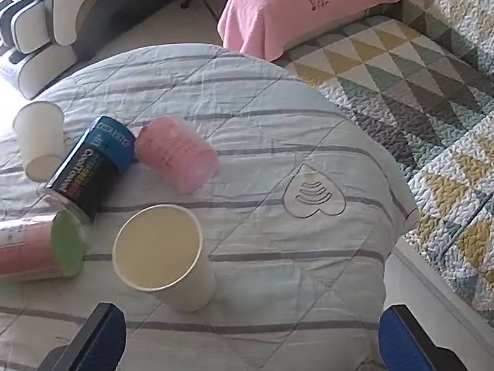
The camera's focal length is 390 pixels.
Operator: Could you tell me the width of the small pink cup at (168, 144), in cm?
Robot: 5.8 cm.
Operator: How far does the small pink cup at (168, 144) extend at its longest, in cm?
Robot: 8.7 cm.
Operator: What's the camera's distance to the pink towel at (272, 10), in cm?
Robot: 90.3 cm.
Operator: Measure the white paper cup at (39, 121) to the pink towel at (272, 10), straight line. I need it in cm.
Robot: 70.4 cm.
